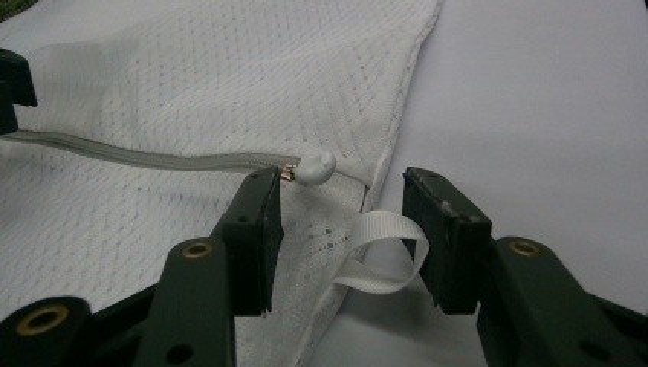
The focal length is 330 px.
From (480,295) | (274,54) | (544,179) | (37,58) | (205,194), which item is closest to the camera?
(480,295)

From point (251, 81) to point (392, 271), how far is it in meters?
0.132

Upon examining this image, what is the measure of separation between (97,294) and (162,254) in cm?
2.6

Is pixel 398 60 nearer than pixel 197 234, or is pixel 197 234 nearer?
pixel 197 234

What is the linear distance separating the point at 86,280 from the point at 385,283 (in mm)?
115

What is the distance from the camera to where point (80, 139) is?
0.189m

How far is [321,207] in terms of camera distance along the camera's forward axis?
0.377ft

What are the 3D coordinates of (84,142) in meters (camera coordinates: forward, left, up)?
(0.187, 0.135, 0.023)

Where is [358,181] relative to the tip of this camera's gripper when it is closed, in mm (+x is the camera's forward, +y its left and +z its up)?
(17, -5, 7)

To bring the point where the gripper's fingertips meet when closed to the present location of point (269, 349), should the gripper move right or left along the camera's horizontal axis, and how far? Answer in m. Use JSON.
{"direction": "left", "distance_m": 0.025}

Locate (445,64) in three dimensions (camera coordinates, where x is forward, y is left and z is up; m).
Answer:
(0.161, -0.059, 0.057)

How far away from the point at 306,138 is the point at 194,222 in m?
0.059

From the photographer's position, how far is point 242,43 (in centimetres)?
19.9

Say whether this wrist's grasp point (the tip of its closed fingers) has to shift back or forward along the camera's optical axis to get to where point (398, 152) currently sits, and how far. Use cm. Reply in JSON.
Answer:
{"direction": "forward", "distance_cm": 2.9}

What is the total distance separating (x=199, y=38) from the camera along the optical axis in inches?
7.92

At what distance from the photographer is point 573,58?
5.74 inches

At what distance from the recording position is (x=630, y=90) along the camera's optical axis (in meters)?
0.131

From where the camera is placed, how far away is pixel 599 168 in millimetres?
117

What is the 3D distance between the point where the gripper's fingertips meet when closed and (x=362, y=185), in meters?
0.016

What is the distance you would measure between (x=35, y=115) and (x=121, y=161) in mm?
91

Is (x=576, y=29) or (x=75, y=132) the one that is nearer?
(x=576, y=29)

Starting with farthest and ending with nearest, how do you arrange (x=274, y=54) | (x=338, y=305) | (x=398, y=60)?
(x=274, y=54)
(x=398, y=60)
(x=338, y=305)

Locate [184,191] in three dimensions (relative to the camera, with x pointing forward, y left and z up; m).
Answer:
(0.147, 0.062, -0.004)

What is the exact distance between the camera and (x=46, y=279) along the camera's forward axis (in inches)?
5.29

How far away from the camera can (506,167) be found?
0.413ft

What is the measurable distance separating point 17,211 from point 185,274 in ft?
0.566

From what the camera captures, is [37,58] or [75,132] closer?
[75,132]
